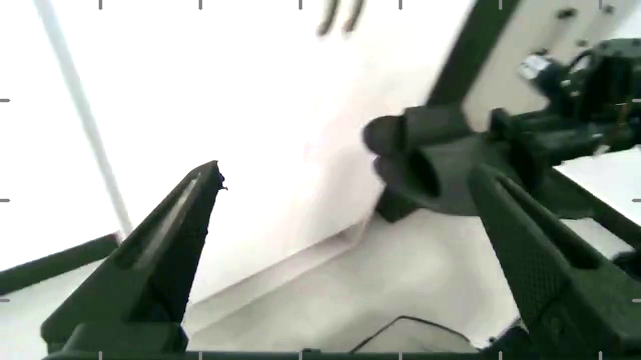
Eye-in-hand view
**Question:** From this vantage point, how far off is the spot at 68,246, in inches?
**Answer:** 26.3

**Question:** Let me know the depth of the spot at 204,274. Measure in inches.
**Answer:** 21.4

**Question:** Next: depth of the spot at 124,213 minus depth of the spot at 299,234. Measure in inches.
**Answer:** -11.1

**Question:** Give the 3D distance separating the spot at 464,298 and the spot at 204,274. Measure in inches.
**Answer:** 28.1

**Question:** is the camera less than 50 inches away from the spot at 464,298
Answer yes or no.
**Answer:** Yes

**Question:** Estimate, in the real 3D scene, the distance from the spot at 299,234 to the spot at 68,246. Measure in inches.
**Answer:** 18.8

